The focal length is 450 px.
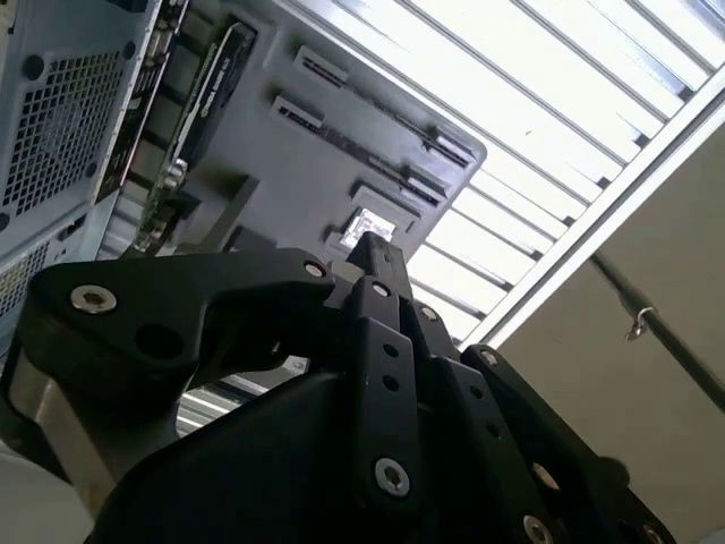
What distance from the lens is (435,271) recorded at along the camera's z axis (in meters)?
0.411

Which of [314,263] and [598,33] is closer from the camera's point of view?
[314,263]

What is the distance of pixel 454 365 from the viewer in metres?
0.098

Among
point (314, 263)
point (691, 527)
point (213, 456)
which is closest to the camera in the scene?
point (213, 456)

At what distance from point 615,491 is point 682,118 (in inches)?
13.97

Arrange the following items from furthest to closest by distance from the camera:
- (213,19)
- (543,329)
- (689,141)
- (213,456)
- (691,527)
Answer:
(691,527), (543,329), (689,141), (213,19), (213,456)

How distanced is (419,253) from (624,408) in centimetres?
153.1

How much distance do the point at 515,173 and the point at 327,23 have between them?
0.183 metres

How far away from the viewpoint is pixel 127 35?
24.1cm

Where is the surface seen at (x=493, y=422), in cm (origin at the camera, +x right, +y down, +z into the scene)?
(2.5, 2.8, 8.4)

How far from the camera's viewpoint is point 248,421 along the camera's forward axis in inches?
2.75

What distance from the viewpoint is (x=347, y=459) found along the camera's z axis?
6.4 cm

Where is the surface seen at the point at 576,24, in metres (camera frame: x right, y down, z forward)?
(0.148, -0.170, 0.306)

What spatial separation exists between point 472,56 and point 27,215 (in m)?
0.298

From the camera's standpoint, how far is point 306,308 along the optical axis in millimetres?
108

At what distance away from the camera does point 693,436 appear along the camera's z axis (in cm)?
163.9

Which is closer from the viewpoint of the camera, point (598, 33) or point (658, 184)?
point (598, 33)

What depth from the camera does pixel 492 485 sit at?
68 millimetres

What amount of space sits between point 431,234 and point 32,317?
345mm

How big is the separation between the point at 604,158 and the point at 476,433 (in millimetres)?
347

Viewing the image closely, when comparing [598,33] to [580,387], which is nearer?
[598,33]

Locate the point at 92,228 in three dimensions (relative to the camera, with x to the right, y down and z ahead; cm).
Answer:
(-22.9, -3.7, 37.7)

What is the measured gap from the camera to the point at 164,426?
0.070 metres
